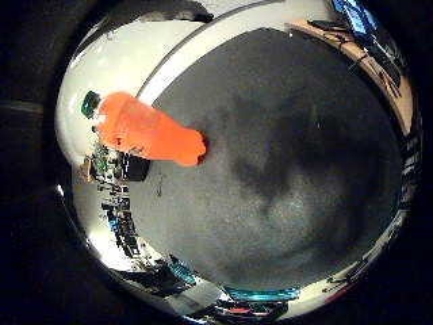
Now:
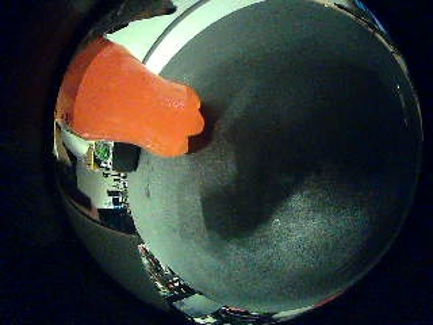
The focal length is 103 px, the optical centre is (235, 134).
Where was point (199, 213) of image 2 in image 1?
[197, 191]
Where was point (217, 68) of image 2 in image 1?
[204, 115]
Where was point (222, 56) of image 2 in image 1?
[207, 105]
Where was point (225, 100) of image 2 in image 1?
[208, 137]
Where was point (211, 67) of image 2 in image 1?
[201, 113]
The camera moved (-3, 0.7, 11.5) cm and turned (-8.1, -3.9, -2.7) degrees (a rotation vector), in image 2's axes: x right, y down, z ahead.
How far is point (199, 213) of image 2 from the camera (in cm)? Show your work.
In image 1: (197, 191)
Lens distortion: too large to triangulate
Depth ≈ 7.8 cm
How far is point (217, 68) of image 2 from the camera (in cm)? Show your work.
In image 1: (204, 115)
Lens distortion: too large to triangulate
Depth ≈ 12.9 cm
